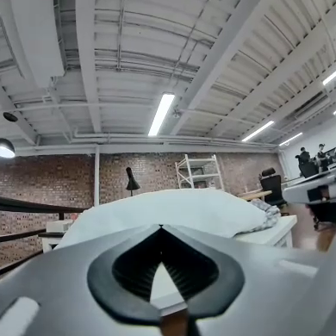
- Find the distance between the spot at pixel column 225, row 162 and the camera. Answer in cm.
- 434 centimetres
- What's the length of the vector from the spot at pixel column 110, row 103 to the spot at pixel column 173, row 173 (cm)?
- 237 centimetres
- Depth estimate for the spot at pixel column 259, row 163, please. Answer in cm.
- 502 centimetres
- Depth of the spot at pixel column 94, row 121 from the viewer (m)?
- 2.38 metres
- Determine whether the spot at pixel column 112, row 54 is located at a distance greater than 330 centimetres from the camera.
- No
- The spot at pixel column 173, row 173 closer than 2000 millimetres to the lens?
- No
